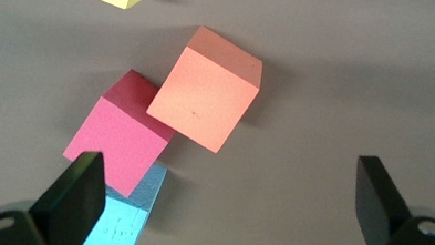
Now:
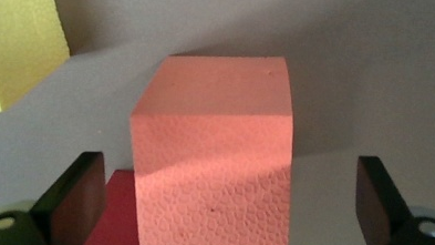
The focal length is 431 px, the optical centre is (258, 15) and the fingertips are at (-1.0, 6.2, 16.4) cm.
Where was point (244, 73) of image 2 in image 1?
[240, 57]
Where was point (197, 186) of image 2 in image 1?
[194, 97]
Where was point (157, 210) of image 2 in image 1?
[168, 98]
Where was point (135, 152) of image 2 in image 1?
[177, 64]
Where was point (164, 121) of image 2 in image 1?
[199, 57]
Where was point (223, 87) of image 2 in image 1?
[229, 57]
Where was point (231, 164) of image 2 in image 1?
[217, 95]
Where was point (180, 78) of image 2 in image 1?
[210, 41]
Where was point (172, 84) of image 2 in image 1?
[205, 41]
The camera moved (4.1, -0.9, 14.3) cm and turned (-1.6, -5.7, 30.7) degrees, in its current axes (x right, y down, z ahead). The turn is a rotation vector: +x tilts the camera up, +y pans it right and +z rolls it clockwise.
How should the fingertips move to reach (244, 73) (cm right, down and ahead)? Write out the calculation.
Same point in image 1: (240, 57)
Lens distortion: small
Without the rotation = (240, 57) rotated by (1.6, 5.7, -30.7) degrees = (302, 38)
Shift in x = 302 - 244 = 58 px
Pixels from centre = 302 - 258 = 44 px
Depth = (focal length * move right - pixels from centre * move ahead) / shift = (431 * 4.1 - 44 * 14.3) / 58 = (1767.1 - 629.2) / 58 = 1137.9 / 58 = 19.6 cm
Right of the camera = (x - centre x) * depth / focal length = (244 - 258) * 19.6 / 431 = -0.6 cm
Down from the camera = (y - centre y) * depth / focal length = (73 - 15) * 19.6 / 431 = 2.6 cm
Offset = (right, down, depth) - fingertips = (-0.6, 2.6, 19.6) - (-1.0, 6.2, 16.4) = (0.4, -3.6, 3.2) cm
Between the fingers? no
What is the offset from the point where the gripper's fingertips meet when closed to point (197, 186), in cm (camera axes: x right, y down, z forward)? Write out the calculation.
Same point in image 1: (194, 97)
Lens distortion: small
Without the rotation = (194, 97) rotated by (1.6, 5.7, -30.7) degrees = (283, 95)
Shift in y = 95 - 186 = -91 px
Pixels from centre = 95 - 15 = 80 px
Depth = (focal length * move down - pixels from centre * move ahead) / shift = (431 * (-0.9) - 80 * 14.3) / (-91) = (-387.9 - 1144) / (-91) = -1531.9 / (-91) = 16.8 cm
Right of the camera = (x - centre x) * depth / focal length = (197 - 258) * 16.8 / 431 = -2.4 cm
Down from the camera = (y - centre y) * depth / focal length = (186 - 15) * 16.8 / 431 = 6.7 cm
Offset = (right, down, depth) - fingertips = (-2.4, 6.7, 16.8) - (-1.0, 6.2, 16.4) = (-1.4, 0.5, 0.4) cm
Between the fingers? yes
